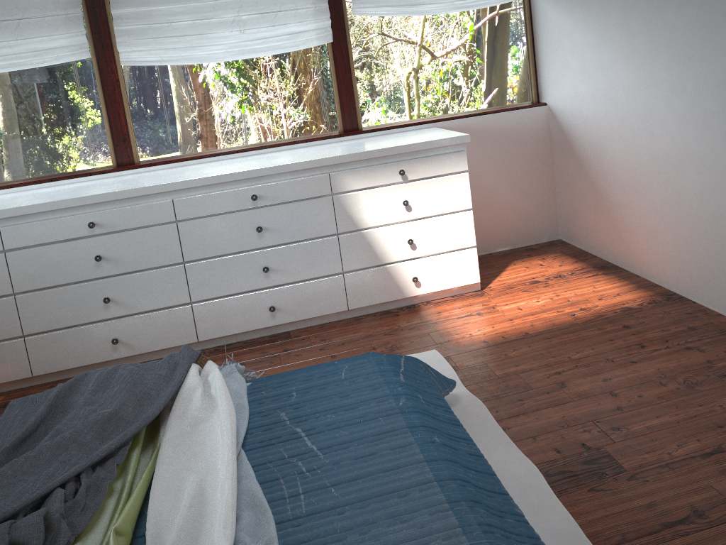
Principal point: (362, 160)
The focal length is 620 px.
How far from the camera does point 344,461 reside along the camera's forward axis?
5.33 feet

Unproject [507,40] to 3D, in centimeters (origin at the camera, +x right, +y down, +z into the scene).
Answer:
(95, -78, 404)

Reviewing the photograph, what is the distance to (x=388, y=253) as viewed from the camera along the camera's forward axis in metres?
3.28

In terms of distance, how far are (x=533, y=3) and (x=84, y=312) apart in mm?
3176

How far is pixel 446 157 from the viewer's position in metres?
3.28

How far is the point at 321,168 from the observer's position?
3.17 meters

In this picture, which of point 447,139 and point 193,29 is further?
point 193,29

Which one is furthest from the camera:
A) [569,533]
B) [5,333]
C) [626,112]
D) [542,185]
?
[542,185]

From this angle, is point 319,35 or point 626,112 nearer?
point 626,112

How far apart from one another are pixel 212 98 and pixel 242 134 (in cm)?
28

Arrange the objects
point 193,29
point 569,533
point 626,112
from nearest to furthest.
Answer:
point 569,533 < point 626,112 < point 193,29

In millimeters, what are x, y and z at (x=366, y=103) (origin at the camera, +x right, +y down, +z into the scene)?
(20, -353, 3888)

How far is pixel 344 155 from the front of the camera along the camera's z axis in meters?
3.16

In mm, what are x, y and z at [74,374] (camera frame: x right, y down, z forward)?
(-1414, 1050, 3036)

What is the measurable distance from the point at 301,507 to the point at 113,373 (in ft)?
2.90

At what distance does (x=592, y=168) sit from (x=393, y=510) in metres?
2.67

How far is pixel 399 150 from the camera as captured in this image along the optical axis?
127 inches

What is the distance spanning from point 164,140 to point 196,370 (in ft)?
6.34

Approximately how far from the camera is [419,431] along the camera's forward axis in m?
1.72

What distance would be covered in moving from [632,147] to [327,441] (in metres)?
2.31

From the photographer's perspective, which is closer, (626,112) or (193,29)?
(626,112)

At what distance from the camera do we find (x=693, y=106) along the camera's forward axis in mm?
2771

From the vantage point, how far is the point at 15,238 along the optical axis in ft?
9.43
